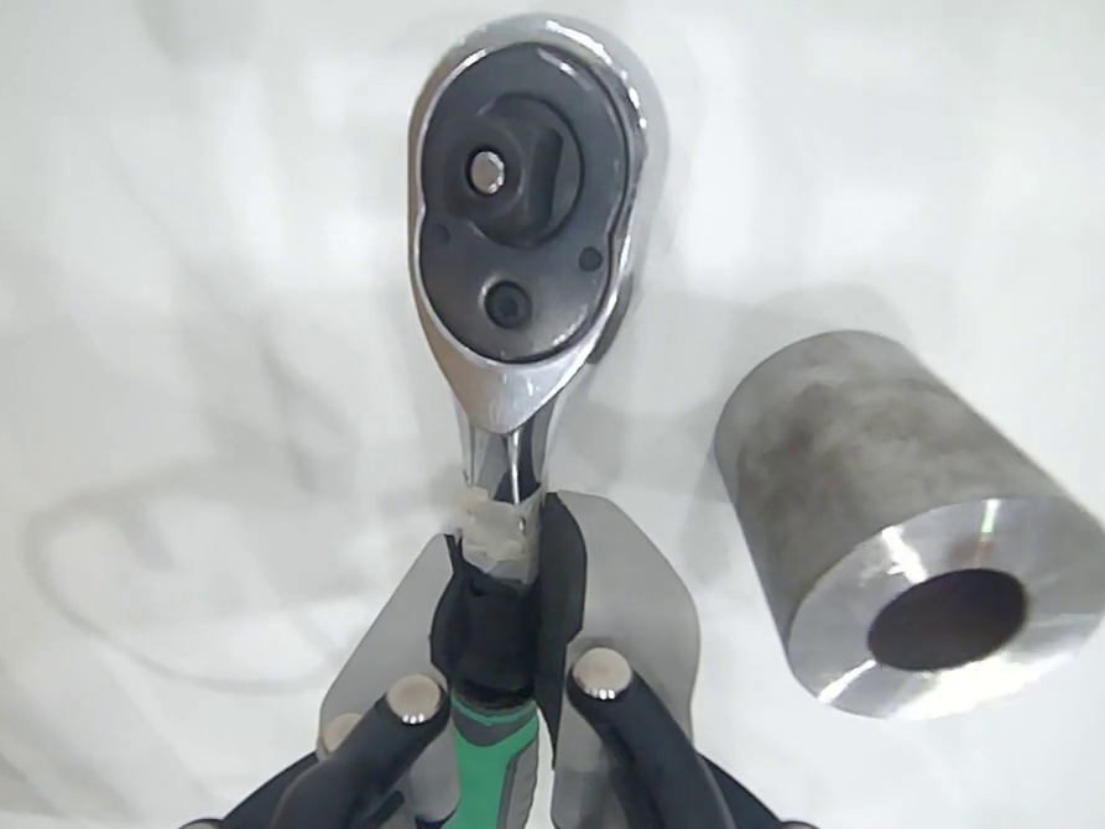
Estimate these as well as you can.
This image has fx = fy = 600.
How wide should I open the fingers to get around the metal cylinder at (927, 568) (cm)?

3.7 centimetres.

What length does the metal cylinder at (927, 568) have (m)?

0.060 metres.

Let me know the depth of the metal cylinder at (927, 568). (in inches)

2.6 inches.

